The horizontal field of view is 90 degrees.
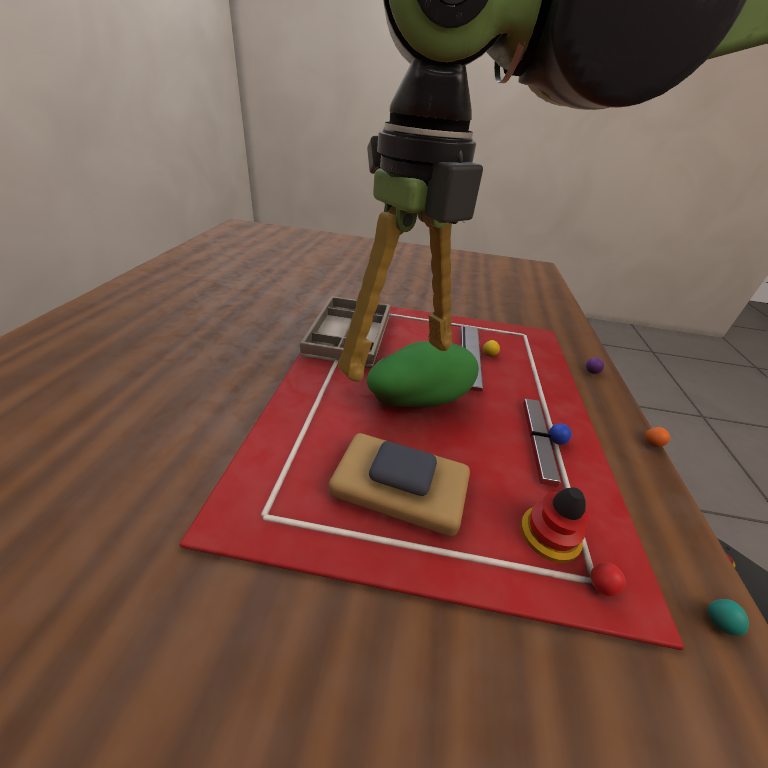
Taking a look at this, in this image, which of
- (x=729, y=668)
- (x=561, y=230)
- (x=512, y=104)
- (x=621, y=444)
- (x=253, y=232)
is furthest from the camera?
(x=561, y=230)

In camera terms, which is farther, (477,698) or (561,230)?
(561,230)

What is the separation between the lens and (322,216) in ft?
8.240

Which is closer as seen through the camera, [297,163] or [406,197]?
[406,197]

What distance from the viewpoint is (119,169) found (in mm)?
1456

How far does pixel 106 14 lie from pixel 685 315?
3293mm

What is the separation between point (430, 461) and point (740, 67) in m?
2.693

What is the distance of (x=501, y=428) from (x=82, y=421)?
496mm

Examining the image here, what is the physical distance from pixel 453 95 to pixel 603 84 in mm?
83

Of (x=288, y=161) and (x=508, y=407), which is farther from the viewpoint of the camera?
(x=288, y=161)

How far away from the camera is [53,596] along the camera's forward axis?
29.2 cm

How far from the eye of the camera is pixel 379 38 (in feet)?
6.383

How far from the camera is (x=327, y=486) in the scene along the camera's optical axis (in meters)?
0.387

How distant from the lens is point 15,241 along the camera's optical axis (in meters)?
1.137

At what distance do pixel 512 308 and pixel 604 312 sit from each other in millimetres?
2220

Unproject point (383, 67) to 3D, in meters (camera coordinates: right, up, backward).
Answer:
(-0.003, 1.674, -2.011)

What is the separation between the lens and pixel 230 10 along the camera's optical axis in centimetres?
197.2

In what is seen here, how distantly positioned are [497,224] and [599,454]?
7.366 feet

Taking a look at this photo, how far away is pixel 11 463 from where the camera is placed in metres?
0.383

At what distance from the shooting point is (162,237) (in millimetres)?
1745

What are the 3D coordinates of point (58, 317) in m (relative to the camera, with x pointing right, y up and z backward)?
(-0.518, 0.106, -0.606)

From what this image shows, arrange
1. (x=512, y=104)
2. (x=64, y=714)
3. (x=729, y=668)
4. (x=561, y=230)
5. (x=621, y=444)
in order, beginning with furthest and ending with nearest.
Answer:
(x=561, y=230) > (x=512, y=104) > (x=621, y=444) > (x=729, y=668) > (x=64, y=714)

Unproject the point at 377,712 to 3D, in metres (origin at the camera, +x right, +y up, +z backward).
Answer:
(-0.004, -0.219, -0.254)
